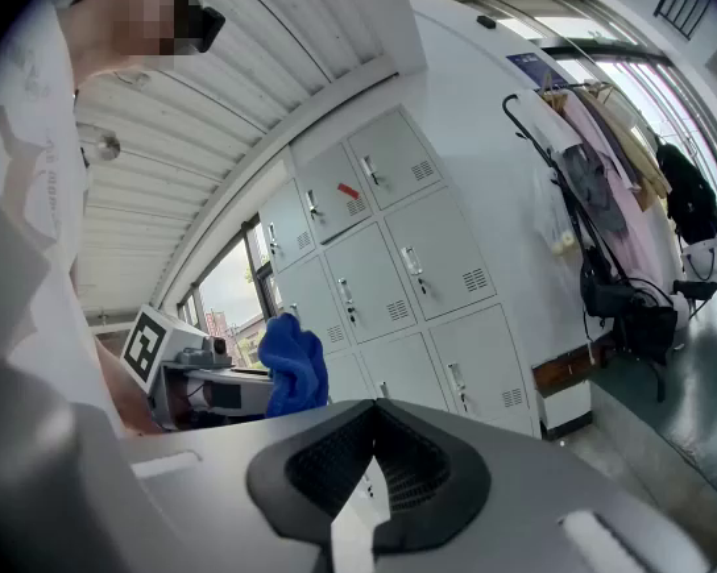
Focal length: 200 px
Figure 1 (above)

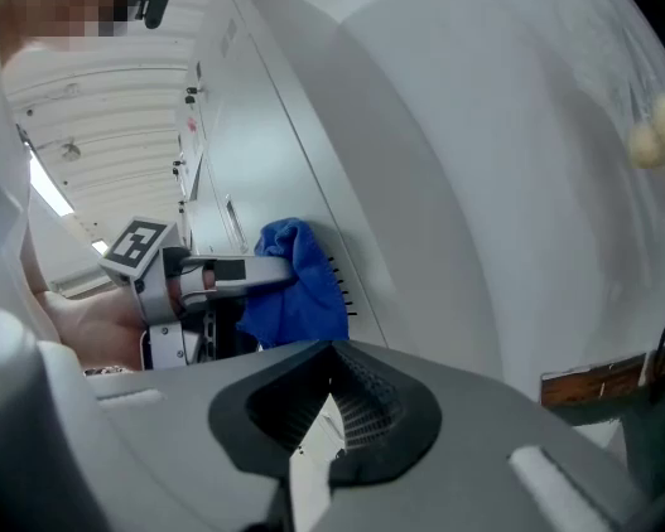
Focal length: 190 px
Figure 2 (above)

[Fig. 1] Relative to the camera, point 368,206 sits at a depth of 764 millimeters.
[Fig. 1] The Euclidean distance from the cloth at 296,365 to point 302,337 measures 40 millimeters.
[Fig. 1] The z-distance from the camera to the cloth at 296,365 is 136 millimeters.
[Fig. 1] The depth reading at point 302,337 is 175 millimeters.
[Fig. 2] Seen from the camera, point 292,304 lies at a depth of 159 millimeters.
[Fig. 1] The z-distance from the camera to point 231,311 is 2423 millimeters.
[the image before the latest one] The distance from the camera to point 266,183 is 1764 millimeters.
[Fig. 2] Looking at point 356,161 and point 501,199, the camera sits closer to point 356,161.
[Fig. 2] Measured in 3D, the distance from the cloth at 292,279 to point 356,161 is 112 millimeters.
